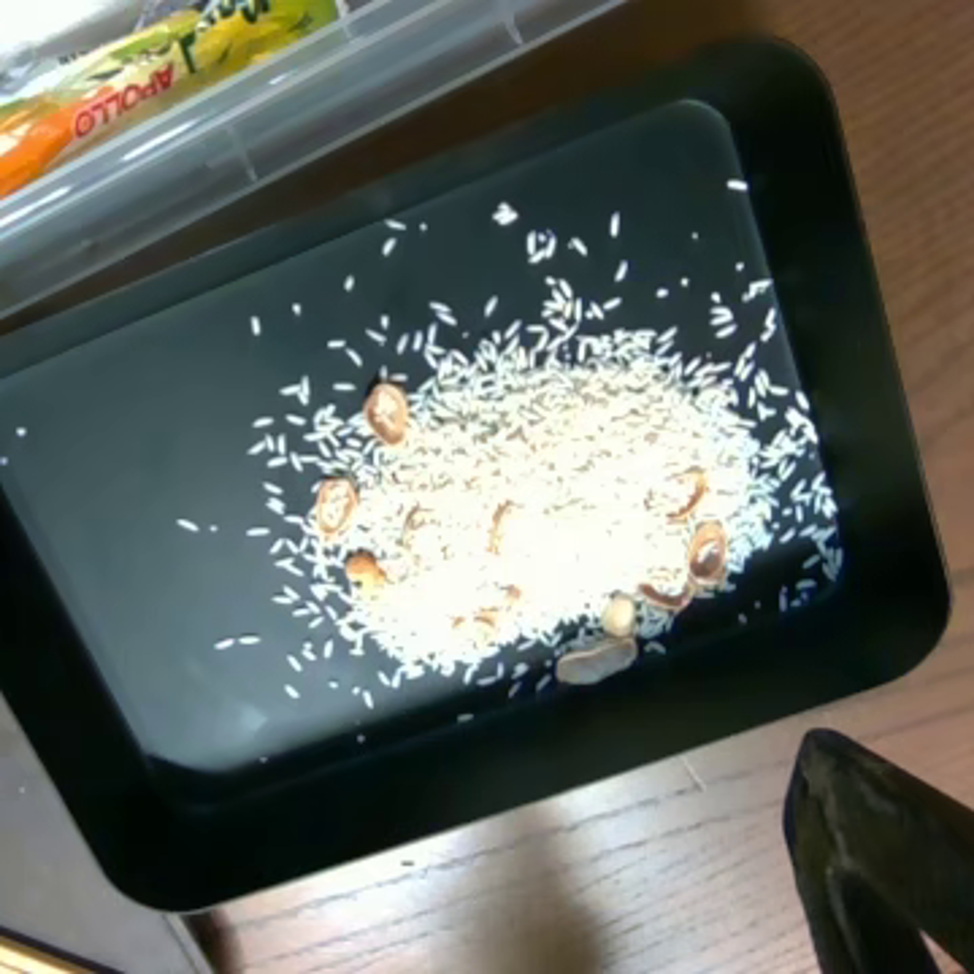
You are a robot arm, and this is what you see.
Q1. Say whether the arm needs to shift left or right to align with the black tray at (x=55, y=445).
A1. left

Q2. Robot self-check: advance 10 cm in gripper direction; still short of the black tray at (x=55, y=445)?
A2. Yes.

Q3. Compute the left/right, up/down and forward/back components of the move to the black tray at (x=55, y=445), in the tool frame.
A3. Left: 10.4 cm / down: 3.4 cm / forward: 18.7 cm.

